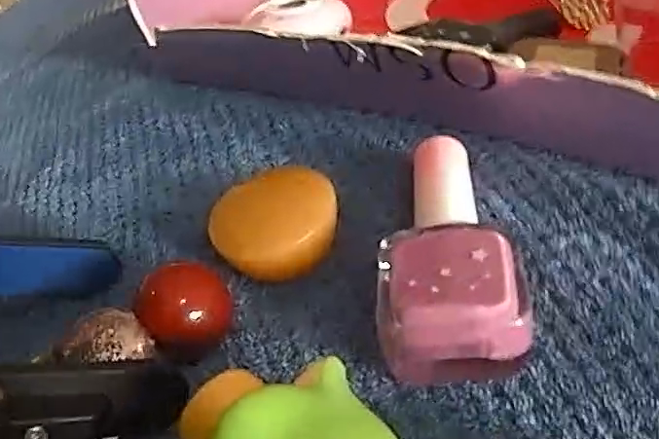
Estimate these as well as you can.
Pick the item nearer the photo's right edge: the pink nail polish bottle seen at (453, 284) or the orange disc?
The pink nail polish bottle.

A cursor meant for the pink nail polish bottle seen at (453, 284) was placed on the orange disc by mistake. Which direction, as seen in this photo, corrects it: left or right?
Right.

